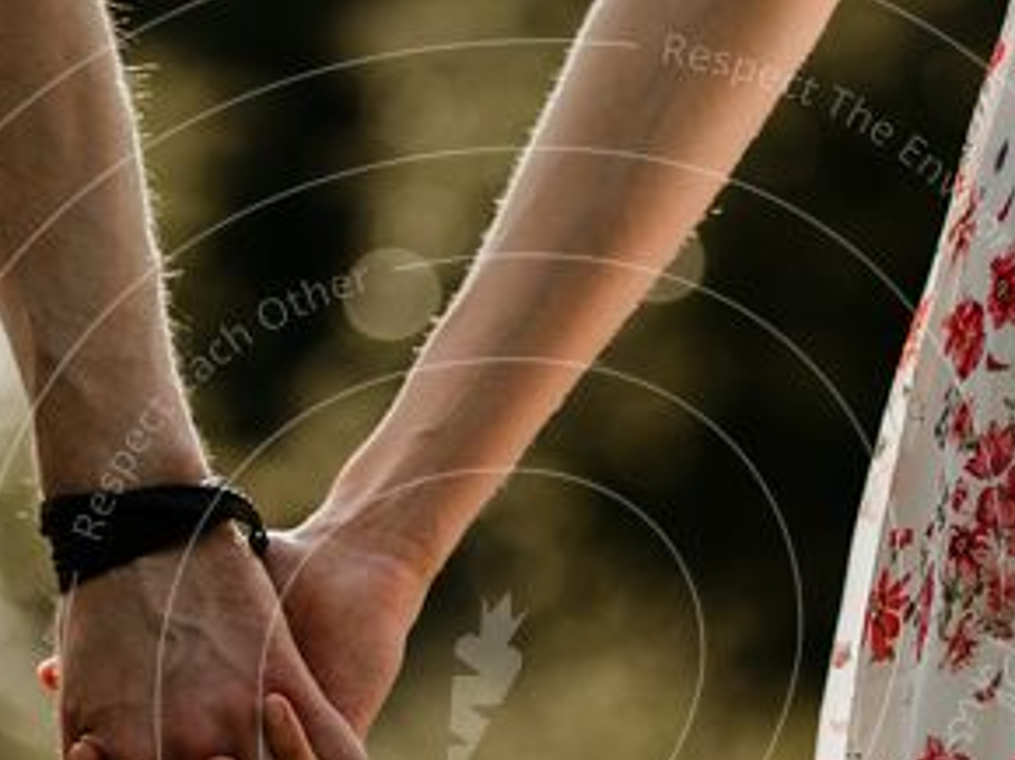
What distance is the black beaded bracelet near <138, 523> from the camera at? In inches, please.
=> Estimated at 66.5 inches.
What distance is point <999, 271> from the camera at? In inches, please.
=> Estimated at 60.2 inches.
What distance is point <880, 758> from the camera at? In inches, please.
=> Estimated at 60.9 inches.
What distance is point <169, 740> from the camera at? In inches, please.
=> Estimated at 67.5 inches.
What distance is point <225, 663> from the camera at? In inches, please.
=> Estimated at 67.8 inches.
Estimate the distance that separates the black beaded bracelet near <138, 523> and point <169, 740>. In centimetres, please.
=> About 7.5 centimetres, straight-line.
